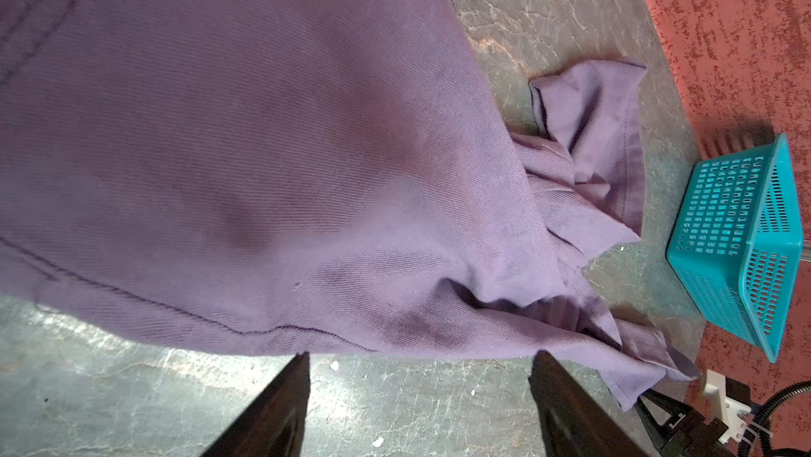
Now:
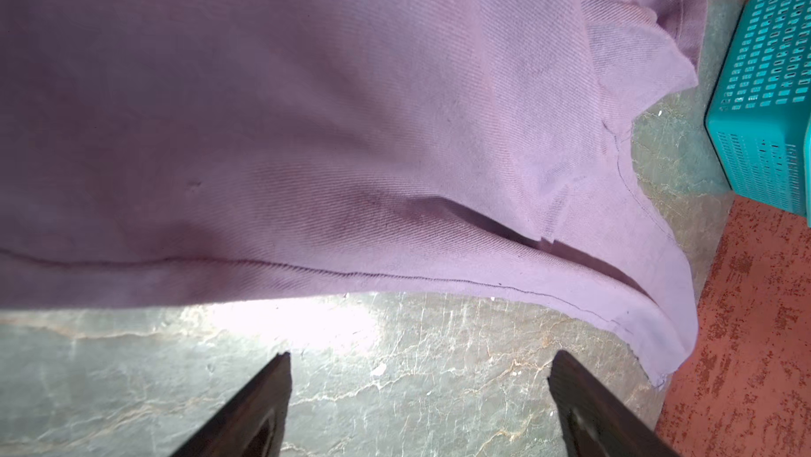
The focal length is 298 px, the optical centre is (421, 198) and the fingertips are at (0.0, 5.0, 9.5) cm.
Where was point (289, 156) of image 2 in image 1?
[351, 273]
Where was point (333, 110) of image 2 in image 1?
[381, 250]
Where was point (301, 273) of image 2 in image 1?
[343, 342]
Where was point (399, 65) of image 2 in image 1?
[424, 229]
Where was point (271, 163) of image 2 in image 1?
[340, 275]
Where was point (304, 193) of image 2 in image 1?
[355, 298]
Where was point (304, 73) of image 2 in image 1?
[368, 229]
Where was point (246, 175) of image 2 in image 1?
[325, 279]
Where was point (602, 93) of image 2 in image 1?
[561, 245]
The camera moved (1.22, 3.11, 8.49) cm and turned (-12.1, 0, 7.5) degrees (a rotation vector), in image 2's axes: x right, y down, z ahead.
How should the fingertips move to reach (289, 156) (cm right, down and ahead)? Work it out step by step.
In image 1: (351, 273)
Lens distortion: small
Without the rotation = (351, 273) rotated by (12.1, 0, -7.5) degrees = (359, 217)
Disparity in x = 359 - 289 = 70 px
Pixels from centre = 359 - 421 = -62 px
Depth = (focal length · move right - pixels from centre · move ahead) / disparity = (298 · 1.22 - (-62) · 8.49) / 70 = (363.56 - (-526.38)) / 70 = 889.94 / 70 = 12.7 cm
Right of the camera = (x - centre x) · depth / focal length = (289 - 421) · 12.7 / 298 = -5.6 cm
Down from the camera = (y - centre y) · depth / focal length = (156 - 198) · 12.7 / 298 = -1.8 cm
From the fingertips = (right, down, depth) - fingertips = (-5.6, -1.8, 12.7) - (0.0, 5.0, 9.5) = (-5.6, -6.8, 3.2) cm
If I closed now, would that point be between the fingertips? no
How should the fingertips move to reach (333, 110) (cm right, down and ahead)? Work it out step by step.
In image 1: (381, 250)
Lens distortion: small, but non-square pixels can throw off triangulation
Estimated depth ≈ 13.2 cm
Right of the camera ≈ -3.9 cm
Down from the camera ≈ -3.7 cm
From the fingertips = (right, down, depth) - fingertips = (-3.9, -3.7, 13.2) - (0.0, 5.0, 9.5) = (-3.9, -8.7, 3.7) cm
If I closed now, would that point be between the fingertips? no
